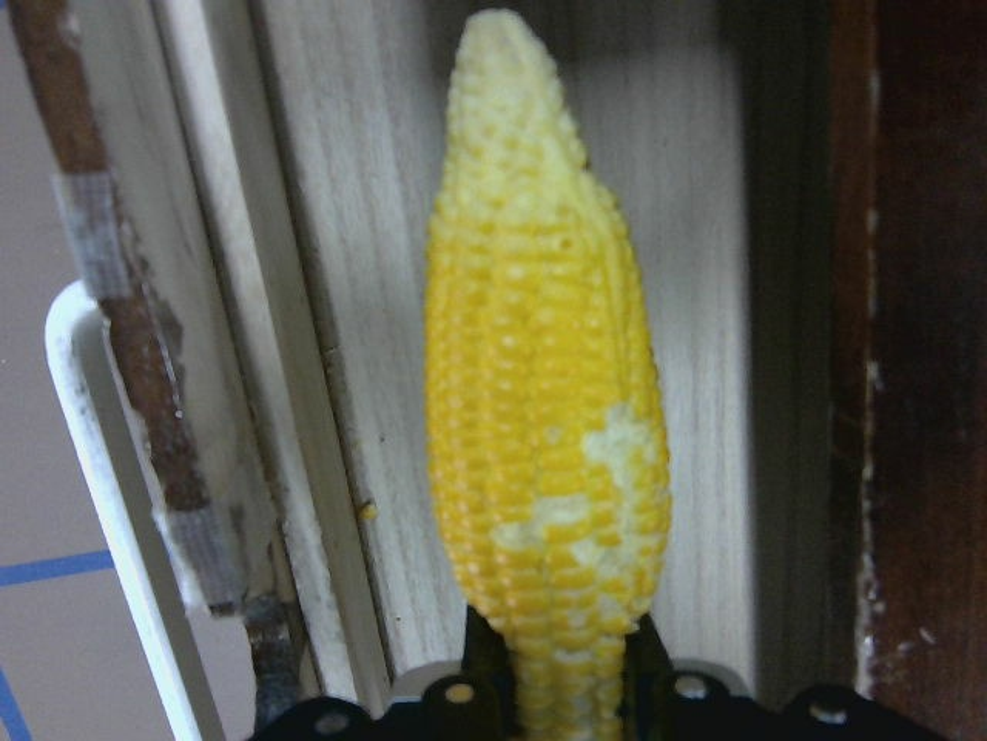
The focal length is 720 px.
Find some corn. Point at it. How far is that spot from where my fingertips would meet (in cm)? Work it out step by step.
Where the fingertips would meet: pixel (553, 630), depth ~ 16.0 cm
Corn: pixel (546, 428), depth ~ 11.4 cm
Ahead = object depth - fingertip depth = 11.4 - 16.0 = -4.6 cm
Right of the fingertips ~ -0.5 cm
Down from the fingertips ~ -4.9 cm
Distance = sqrt(ahead**2 + right**2 + down**2) = sqrt((-4.6)**2 + (-0.5)**2 + (-4.9)**2) = 6.7 cm
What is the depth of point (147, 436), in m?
0.126
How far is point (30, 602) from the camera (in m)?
0.342
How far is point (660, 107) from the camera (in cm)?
19.2
